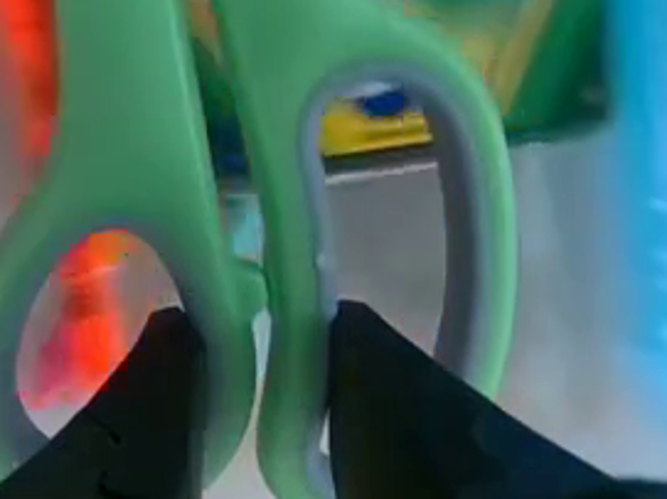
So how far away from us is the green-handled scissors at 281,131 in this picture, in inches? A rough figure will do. 4 inches
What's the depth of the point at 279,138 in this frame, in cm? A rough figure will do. 10 centimetres
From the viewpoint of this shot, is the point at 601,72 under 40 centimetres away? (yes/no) yes
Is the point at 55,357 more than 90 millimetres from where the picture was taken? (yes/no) yes
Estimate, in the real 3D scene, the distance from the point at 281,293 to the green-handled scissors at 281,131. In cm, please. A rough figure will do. 2 centimetres
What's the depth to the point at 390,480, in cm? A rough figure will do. 7 centimetres
